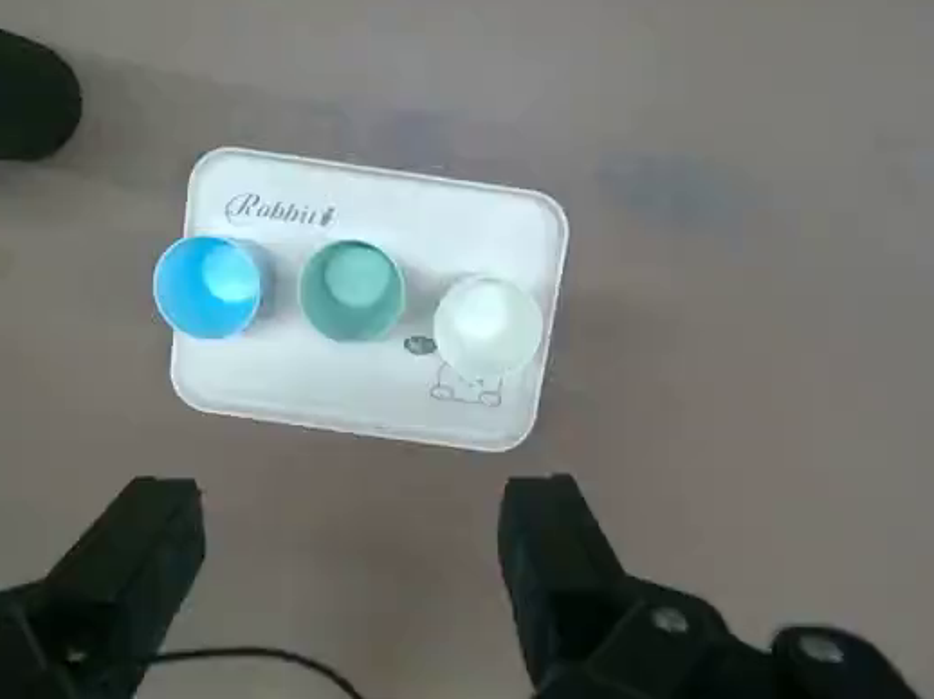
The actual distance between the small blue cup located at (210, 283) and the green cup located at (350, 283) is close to 10.9 cm.
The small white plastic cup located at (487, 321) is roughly 9.1 cm across.
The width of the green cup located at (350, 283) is 8.1 cm.
